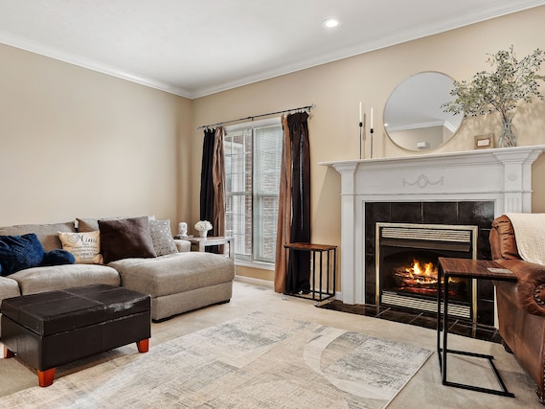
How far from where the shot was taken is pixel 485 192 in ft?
10.8

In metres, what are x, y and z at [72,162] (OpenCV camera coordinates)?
(-2.33, -0.49, 4.36)

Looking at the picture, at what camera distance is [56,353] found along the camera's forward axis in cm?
221

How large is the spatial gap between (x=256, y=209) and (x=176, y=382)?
10.1 feet

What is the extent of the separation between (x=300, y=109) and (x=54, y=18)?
8.72 feet

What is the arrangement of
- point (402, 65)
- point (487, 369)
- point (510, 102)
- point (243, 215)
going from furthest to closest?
1. point (243, 215)
2. point (402, 65)
3. point (510, 102)
4. point (487, 369)

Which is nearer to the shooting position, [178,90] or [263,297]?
[263,297]

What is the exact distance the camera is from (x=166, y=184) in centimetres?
543

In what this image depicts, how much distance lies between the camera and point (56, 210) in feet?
13.9

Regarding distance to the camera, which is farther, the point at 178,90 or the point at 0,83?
the point at 178,90

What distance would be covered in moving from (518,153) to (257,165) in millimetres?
3018

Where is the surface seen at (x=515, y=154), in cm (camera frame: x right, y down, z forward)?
(198, -41, 309)

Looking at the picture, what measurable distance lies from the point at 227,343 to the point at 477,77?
3.14 metres

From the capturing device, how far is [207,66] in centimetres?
469

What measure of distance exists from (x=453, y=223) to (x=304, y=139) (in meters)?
1.87

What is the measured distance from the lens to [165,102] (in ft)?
17.7

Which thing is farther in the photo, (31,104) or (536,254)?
(31,104)

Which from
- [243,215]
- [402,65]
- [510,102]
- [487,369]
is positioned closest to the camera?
[487,369]

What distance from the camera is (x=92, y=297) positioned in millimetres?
2638

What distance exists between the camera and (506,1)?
320cm

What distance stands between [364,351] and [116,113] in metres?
4.03

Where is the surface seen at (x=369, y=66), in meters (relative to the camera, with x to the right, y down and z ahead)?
(1.04, -1.48, 4.05)

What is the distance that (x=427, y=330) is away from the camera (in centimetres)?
321
